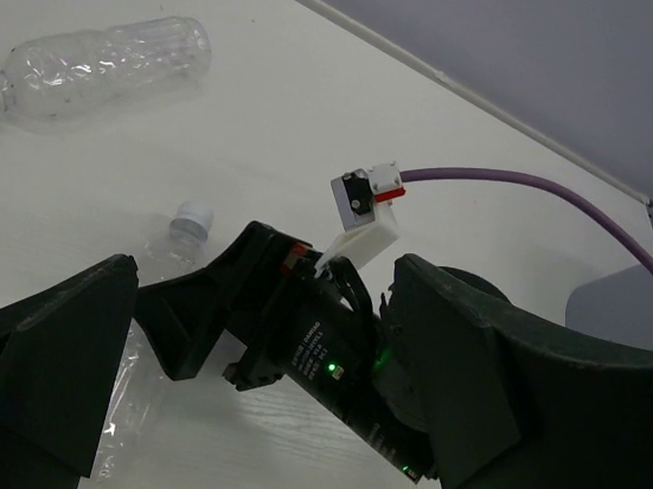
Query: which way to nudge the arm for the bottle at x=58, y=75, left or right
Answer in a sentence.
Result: To line up with the bottle at x=58, y=75, the gripper must shift left.
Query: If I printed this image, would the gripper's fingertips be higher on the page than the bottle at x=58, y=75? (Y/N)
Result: N.
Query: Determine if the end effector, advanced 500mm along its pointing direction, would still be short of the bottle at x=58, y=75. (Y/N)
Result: N
